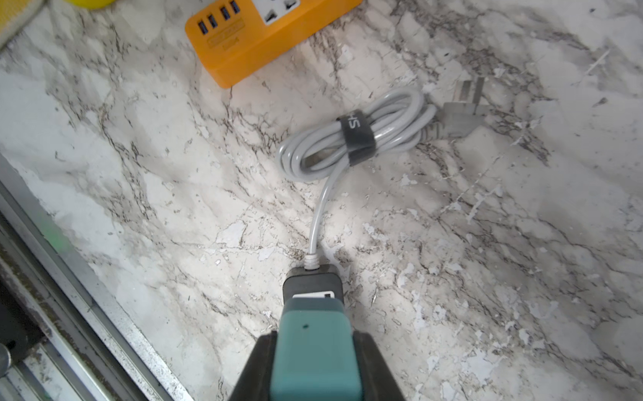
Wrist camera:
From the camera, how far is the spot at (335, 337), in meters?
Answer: 0.078m
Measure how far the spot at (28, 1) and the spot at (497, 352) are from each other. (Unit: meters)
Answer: 0.537m
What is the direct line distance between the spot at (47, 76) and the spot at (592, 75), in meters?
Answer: 0.518m
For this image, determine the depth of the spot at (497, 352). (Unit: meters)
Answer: 0.236m
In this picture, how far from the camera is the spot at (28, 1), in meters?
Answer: 0.237m
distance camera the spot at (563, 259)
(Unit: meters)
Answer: 0.241m
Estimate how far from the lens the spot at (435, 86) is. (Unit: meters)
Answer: 0.247m
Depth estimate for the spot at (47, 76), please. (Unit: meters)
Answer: 0.240m
